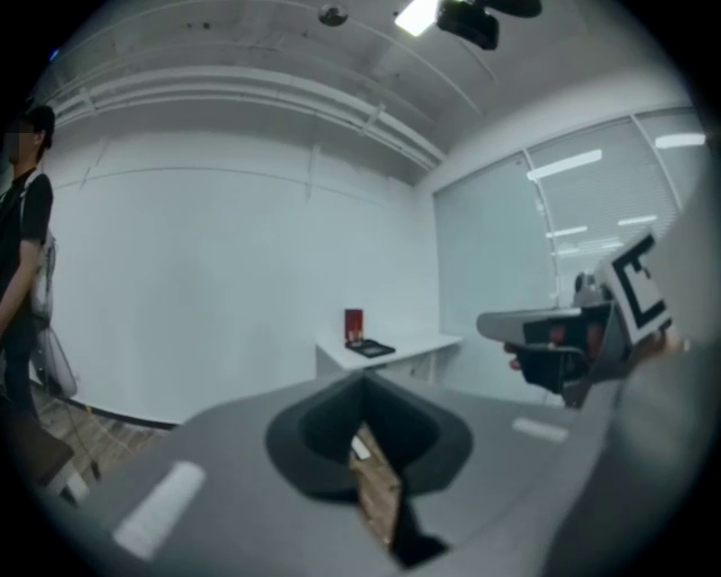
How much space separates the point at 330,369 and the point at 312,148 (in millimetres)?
2018

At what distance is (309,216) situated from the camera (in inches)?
52.41

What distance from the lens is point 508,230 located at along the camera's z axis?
3.649 feet

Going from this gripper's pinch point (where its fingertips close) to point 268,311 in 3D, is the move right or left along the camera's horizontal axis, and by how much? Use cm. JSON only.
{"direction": "left", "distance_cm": 69.5}

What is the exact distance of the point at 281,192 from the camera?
1212mm

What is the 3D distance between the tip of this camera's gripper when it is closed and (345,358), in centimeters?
89.3

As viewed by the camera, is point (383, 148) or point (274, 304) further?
point (383, 148)

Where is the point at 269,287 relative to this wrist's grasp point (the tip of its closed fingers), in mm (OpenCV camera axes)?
(-690, -67, 1049)

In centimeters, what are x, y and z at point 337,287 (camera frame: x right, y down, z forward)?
(-21.4, -1.5, 143.7)

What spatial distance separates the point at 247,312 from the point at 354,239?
1.085 m

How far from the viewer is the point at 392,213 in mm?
1807

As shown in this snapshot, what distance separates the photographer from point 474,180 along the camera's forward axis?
4.386 ft

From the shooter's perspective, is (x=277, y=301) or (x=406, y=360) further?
(x=406, y=360)

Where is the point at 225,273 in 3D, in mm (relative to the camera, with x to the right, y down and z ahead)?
(-959, -116, 1003)

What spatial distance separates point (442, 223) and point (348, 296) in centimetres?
128.8

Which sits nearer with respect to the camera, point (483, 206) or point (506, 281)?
point (506, 281)

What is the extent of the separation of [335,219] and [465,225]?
1.261m

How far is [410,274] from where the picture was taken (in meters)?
1.876

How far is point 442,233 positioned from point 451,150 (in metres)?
1.037

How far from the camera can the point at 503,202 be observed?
1127mm

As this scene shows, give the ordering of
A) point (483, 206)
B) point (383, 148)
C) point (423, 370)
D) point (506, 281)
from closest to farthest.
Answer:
point (506, 281) < point (483, 206) < point (423, 370) < point (383, 148)

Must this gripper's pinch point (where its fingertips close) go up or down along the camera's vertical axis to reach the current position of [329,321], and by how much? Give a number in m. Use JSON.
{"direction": "down", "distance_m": 0.214}

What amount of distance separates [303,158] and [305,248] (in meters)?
0.911

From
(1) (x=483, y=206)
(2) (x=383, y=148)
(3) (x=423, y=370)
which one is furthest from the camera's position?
(2) (x=383, y=148)

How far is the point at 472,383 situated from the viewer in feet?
4.265

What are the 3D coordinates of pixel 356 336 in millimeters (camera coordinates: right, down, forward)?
(-42, 332, 1179)

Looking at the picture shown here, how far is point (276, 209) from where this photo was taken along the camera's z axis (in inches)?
47.06
